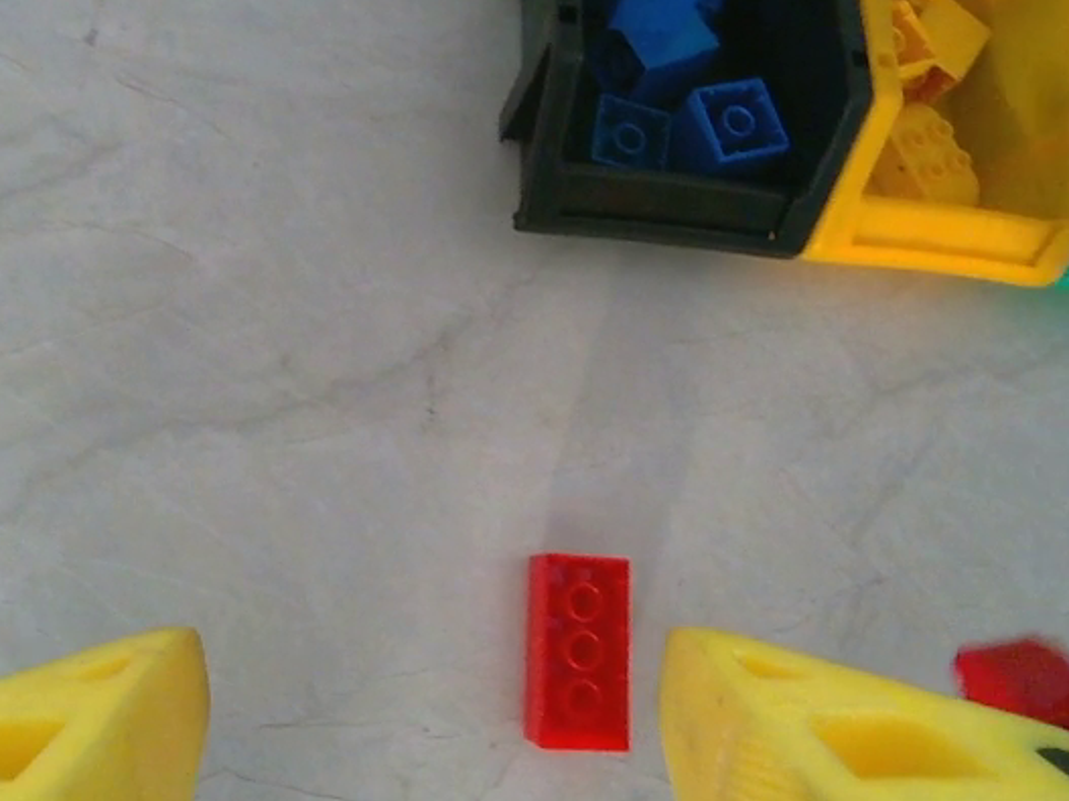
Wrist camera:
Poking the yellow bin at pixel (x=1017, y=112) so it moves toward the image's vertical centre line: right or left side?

right

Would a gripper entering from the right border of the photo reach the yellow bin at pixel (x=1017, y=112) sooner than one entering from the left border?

yes

